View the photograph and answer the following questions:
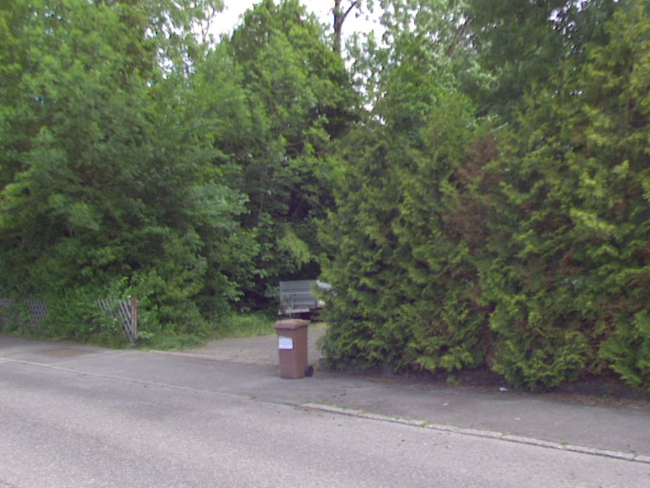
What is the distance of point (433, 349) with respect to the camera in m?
10.3

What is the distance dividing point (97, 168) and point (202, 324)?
15.8 ft

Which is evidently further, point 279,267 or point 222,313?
point 279,267

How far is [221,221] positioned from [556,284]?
14.1 meters

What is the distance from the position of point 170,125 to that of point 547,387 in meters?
14.0

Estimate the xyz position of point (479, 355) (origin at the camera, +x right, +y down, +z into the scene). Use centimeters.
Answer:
(217, 153, 1000)

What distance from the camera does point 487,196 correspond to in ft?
31.7

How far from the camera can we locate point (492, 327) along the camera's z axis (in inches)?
391

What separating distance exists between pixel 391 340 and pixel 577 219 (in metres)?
3.33

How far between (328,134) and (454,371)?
60.5 ft

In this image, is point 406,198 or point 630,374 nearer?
point 630,374

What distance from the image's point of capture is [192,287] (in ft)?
60.2

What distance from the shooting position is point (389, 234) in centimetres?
1115

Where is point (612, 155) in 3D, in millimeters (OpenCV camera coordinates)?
(3585, -1076, 8946)

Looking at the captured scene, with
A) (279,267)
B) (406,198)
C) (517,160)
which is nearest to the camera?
(517,160)

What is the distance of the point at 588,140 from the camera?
917 cm

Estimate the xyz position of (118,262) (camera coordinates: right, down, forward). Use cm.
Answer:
(-519, 46, 1796)

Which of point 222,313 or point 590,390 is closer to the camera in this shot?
point 590,390

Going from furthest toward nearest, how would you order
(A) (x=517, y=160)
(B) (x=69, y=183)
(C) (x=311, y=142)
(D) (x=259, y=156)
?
(D) (x=259, y=156) > (C) (x=311, y=142) > (B) (x=69, y=183) > (A) (x=517, y=160)

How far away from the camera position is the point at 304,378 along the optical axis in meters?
11.4

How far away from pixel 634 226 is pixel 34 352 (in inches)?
526

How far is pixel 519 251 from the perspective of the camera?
987cm

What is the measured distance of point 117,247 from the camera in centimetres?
1743
